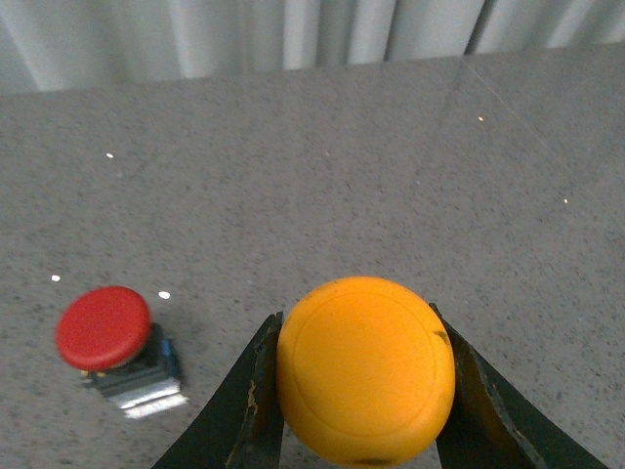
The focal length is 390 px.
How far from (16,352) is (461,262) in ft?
0.98

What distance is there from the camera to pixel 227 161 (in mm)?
344

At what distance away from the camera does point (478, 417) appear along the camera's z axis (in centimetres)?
6.8

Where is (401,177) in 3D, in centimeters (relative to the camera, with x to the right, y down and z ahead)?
(8.1, -5.7, 35.2)

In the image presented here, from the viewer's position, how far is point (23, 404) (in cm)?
21.0

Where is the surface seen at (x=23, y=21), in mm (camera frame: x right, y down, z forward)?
(-255, -194, 342)

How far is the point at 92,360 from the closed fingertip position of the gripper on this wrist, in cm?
11.5

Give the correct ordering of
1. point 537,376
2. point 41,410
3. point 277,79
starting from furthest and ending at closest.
1. point 277,79
2. point 537,376
3. point 41,410

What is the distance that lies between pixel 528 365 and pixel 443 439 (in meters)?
0.20

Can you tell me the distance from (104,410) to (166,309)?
0.07 metres

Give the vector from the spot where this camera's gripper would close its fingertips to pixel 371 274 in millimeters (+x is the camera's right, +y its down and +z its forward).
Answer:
(34, 3, 182)

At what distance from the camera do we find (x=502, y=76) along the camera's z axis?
0.49 metres

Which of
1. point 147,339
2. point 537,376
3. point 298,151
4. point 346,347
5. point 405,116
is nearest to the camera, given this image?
point 346,347

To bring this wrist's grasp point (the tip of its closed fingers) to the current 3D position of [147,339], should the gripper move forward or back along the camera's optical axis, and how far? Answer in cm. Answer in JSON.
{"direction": "forward", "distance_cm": 8.2}

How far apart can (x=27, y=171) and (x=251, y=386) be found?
1.122ft

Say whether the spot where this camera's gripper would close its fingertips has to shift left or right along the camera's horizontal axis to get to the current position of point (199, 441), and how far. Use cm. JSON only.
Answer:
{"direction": "left", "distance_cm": 2.7}

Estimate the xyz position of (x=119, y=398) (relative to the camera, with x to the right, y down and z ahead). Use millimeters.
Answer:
(-98, 81, 198)

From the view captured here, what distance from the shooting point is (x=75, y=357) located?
0.511ft

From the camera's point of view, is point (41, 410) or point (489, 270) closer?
point (41, 410)

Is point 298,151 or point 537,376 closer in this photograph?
point 537,376

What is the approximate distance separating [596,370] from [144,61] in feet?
1.57

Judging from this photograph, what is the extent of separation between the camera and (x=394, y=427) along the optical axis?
0.234 ft

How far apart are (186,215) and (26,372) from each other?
0.462ft

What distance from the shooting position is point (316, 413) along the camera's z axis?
74mm

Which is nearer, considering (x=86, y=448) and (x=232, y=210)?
(x=86, y=448)

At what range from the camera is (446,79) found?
471mm

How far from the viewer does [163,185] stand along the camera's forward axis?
1.049ft
